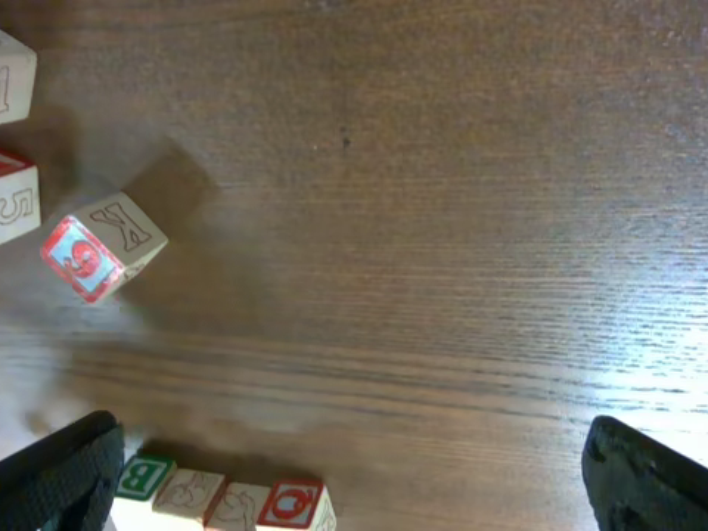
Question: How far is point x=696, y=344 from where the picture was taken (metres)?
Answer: 0.176 m

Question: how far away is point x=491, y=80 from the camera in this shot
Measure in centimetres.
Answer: 15.4 cm

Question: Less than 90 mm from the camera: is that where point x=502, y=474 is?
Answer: No

